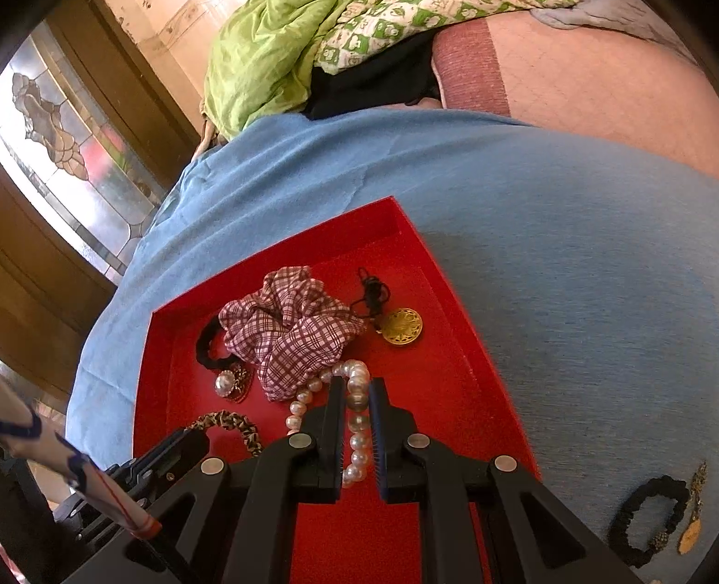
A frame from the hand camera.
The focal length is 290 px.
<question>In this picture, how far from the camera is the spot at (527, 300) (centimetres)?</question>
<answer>15.5 cm</answer>
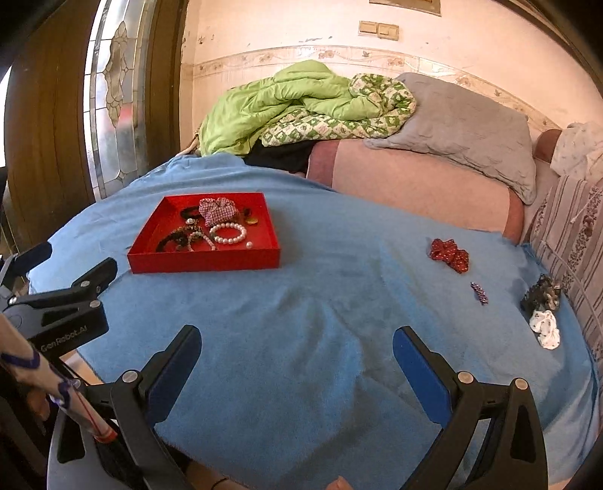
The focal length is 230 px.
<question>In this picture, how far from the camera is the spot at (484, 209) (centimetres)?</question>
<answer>55.7 cm</answer>
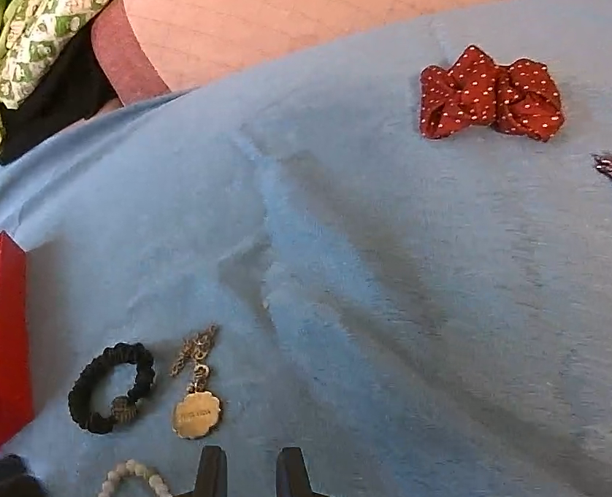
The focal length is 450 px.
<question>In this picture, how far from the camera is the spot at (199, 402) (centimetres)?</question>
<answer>18.9 cm</answer>
